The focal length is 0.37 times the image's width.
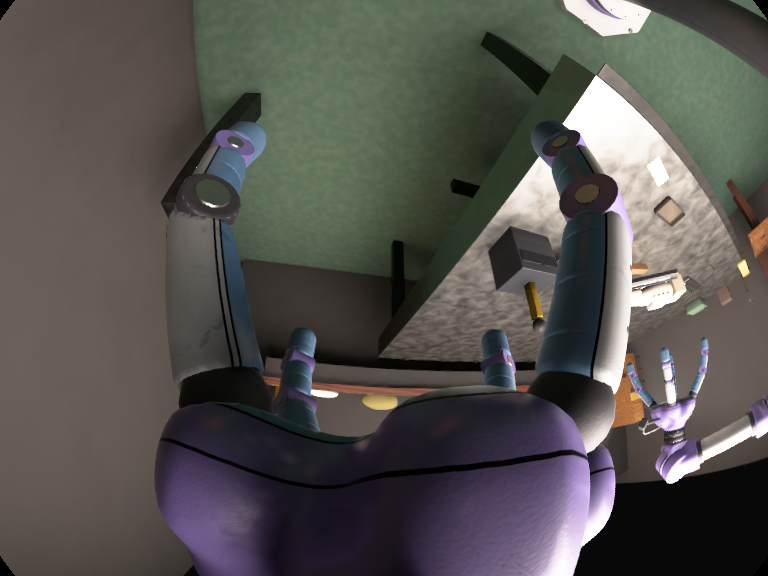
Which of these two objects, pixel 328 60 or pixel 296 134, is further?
pixel 296 134

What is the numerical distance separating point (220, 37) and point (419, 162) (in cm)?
113.3

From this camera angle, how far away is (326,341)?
195.3 cm

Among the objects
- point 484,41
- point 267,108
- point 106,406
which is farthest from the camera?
point 267,108

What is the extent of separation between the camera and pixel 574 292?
0.06 meters

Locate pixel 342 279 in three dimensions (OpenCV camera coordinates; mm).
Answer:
(-329, -67, 2220)

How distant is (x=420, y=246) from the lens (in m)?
1.97

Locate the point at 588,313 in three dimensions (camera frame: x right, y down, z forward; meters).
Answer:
(0.045, 0.006, 0.051)

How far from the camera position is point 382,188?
1502 millimetres

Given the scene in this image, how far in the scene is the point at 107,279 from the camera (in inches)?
23.85

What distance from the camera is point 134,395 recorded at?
29.53 inches

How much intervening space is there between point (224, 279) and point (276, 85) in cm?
130.1

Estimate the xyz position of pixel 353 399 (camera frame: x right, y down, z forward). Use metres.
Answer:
(-0.206, 0.755, 1.803)

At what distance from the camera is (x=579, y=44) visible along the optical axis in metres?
0.65

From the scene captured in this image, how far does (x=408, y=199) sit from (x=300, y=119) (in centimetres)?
75.4

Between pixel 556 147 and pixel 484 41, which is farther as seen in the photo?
pixel 484 41

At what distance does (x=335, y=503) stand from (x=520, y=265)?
617mm

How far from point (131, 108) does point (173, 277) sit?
105.8cm

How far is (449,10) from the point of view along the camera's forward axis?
2.151 feet

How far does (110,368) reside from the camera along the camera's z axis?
2.026 feet

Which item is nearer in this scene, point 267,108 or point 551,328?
point 551,328

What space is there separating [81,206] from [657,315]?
2682 millimetres

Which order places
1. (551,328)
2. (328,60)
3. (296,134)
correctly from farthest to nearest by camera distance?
(296,134)
(328,60)
(551,328)
